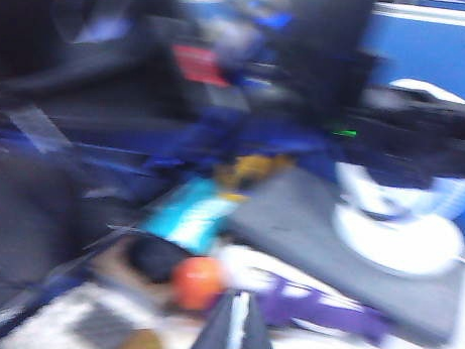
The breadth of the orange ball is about 8.2 cm.
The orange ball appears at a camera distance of 69.6 cm.
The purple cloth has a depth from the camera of 68.0 cm.
